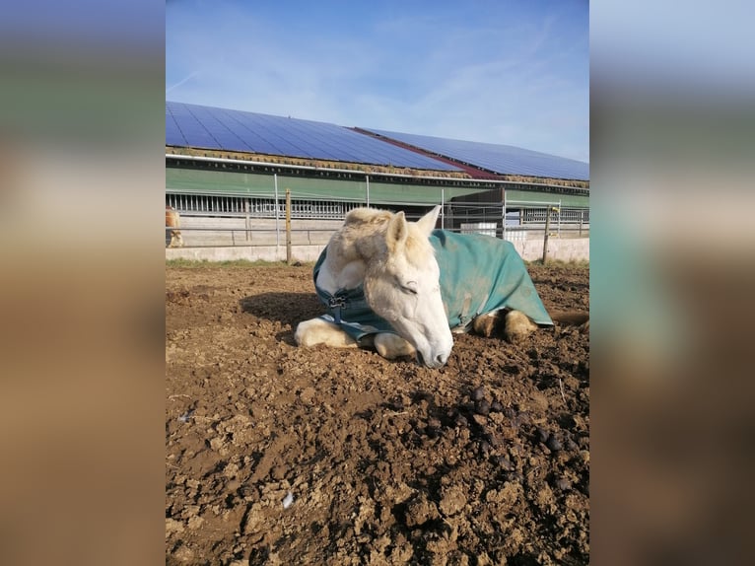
From where the picture was taken, the teal horse blanket is about 10.4 ft away.
